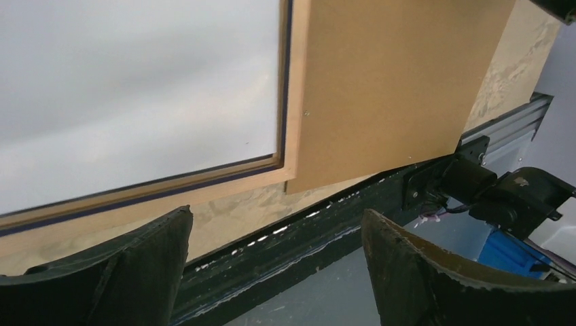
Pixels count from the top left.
How far is it from the fingertips to the brown board @ [399, 56]?
(1) 1255 millimetres
(2) 720 millimetres
(3) 413 millimetres
(4) 237 millimetres
Answer:
4
